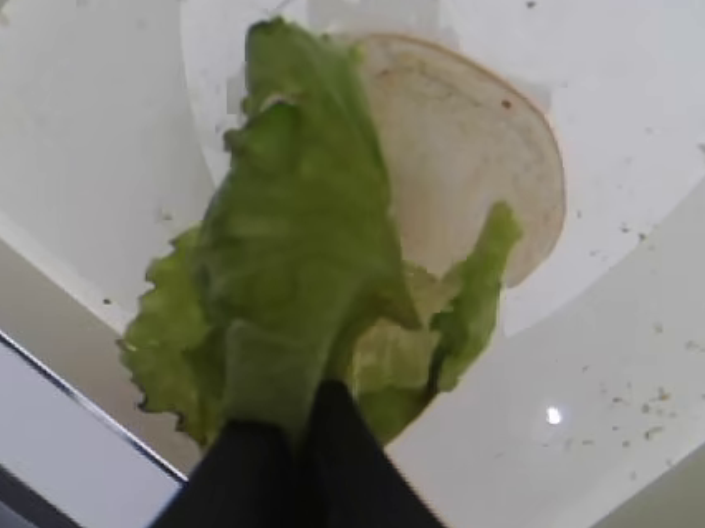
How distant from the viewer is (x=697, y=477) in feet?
0.82

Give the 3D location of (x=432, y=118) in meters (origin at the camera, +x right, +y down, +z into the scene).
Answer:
(0.020, -0.037, 0.206)

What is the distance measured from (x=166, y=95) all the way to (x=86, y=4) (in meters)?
0.03

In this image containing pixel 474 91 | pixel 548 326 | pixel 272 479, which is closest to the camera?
pixel 272 479

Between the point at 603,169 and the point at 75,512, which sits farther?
the point at 75,512

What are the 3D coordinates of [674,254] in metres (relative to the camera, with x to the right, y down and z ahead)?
(0.088, -0.003, 0.230)

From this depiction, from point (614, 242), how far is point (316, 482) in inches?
6.26

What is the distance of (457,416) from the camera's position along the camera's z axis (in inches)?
9.94

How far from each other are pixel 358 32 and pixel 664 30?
0.08 meters

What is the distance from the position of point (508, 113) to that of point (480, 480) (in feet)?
0.39

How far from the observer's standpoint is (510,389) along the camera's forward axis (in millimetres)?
248

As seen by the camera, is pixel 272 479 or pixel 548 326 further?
pixel 548 326

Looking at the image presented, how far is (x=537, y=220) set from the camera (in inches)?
8.47

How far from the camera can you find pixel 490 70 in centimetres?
21.2

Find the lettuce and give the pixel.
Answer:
(295, 264)

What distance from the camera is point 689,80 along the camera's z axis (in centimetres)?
21.3

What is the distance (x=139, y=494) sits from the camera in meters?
0.27

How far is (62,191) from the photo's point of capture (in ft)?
0.76
